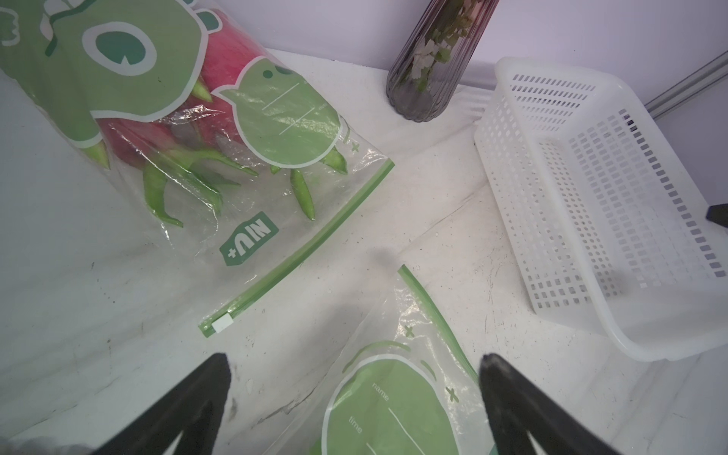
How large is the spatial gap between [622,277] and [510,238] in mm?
206

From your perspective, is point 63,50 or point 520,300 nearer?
point 63,50

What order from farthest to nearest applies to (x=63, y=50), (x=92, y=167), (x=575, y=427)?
(x=92, y=167), (x=63, y=50), (x=575, y=427)

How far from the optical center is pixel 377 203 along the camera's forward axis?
1.095ft

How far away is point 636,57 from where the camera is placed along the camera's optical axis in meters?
0.47

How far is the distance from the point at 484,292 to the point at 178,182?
0.36 meters

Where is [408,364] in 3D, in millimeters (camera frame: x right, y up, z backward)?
(41, -109, -213)

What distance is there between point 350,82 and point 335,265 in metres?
0.28

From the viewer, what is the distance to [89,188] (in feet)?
0.84

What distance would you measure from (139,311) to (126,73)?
18.8cm

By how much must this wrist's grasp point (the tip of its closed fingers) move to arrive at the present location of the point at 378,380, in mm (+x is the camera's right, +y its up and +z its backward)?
(16, -64, -105)

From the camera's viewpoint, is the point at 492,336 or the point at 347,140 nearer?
the point at 347,140

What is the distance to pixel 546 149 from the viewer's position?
460 millimetres

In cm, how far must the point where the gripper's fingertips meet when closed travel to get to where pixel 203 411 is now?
5.1

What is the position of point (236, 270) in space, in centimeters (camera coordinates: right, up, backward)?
(-10.6, -3.8, -22.3)

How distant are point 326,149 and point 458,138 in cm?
24.8

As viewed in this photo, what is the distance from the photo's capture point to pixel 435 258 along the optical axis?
327mm

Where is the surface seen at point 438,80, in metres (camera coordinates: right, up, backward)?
(0.110, 0.185, -0.350)

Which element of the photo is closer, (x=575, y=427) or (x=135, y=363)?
(x=575, y=427)

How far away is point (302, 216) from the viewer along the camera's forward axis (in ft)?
0.96

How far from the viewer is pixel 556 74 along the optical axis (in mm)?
368

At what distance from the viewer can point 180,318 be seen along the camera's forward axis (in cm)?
23.7

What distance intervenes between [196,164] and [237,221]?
0.216 feet

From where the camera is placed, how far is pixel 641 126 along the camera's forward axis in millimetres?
384

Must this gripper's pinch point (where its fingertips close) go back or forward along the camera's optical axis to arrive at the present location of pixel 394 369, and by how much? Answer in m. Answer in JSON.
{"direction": "forward", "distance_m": 0.112}

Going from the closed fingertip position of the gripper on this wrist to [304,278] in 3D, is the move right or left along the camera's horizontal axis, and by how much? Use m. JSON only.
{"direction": "left", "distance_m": 0.059}

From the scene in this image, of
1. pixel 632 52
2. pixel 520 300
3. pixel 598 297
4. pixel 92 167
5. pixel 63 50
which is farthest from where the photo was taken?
pixel 632 52
